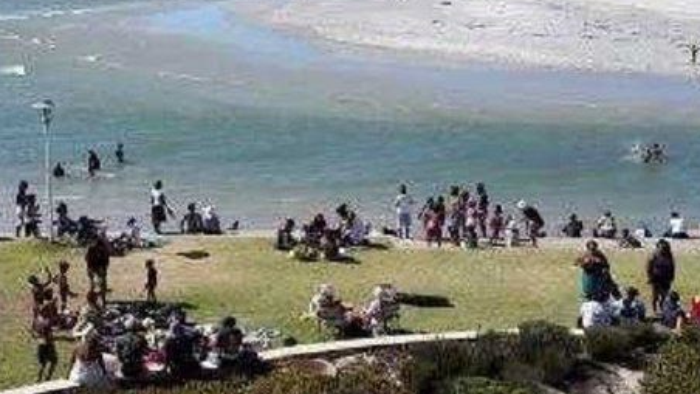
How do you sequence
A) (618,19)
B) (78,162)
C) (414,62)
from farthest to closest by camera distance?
1. (618,19)
2. (414,62)
3. (78,162)

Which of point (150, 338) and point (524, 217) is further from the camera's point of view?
point (524, 217)

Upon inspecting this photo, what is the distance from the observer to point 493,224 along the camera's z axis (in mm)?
27294

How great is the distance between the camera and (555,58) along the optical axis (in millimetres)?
59600

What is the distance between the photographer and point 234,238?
82.2ft

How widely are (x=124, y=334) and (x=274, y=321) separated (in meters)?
3.41

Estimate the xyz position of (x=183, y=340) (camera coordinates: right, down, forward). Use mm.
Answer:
(-1885, 1624, 15392)

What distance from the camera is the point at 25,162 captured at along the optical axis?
36119 mm

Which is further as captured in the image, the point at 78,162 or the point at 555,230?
the point at 78,162

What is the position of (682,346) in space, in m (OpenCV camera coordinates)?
(3.95, 1.78, 16.59)

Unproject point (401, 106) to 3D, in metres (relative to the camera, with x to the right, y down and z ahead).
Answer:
(1.73, -3.04, 45.82)

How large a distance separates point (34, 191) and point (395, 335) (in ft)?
55.8

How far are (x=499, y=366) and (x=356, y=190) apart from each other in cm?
1833

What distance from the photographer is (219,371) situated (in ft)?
50.9

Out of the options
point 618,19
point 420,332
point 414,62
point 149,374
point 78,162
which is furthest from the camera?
point 618,19

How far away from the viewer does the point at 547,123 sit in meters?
43.5

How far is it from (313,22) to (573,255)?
166 feet

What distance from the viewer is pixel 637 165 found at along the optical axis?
3771 centimetres

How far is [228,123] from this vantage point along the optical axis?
138 feet

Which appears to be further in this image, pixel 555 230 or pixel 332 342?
pixel 555 230

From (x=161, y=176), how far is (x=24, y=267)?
13.4m

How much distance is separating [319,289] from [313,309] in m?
0.59

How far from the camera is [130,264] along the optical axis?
882 inches
